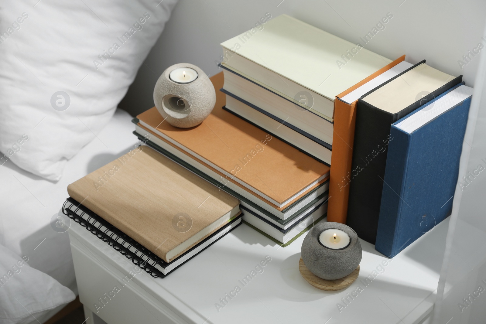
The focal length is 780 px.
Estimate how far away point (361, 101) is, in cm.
89.7
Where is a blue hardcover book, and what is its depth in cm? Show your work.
Pixel: (421, 170)
Edge pixels: (389, 256), (459, 84)
Span in the image = √((459 − 389)² + (256 − 84)²) = 186 px
Real span ≈ 22.0 cm
Distance from the camera = focal length × real span / span in the image = 780 × 22.0 / 186 = 92.3 cm
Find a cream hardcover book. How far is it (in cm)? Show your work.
Pixel: (300, 63)
Edge pixels: (222, 46), (388, 63)
Span in the image = √((388 − 222)² + (63 − 46)²) = 167 px
Real span ≈ 21.5 cm
Distance from the camera = focal length × real span / span in the image = 780 × 21.5 / 167 = 100.4 cm
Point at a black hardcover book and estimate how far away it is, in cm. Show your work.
Pixel: (380, 139)
Edge pixels: (348, 225), (424, 60)
Span in the image = √((424 − 348)² + (225 − 60)²) = 182 px
Real span ≈ 21.6 cm
Distance from the camera = focal length × real span / span in the image = 780 × 21.6 / 182 = 92.6 cm
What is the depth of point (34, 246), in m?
1.12
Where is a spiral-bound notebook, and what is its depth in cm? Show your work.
Pixel: (133, 246)
Edge pixels: (62, 211), (198, 253)
Span in the image = √((198 − 62)² + (253 − 211)²) = 142 px
Real span ≈ 17.7 cm
Distance from the camera = focal length × real span / span in the image = 780 × 17.7 / 142 = 97.2 cm
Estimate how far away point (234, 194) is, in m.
0.98
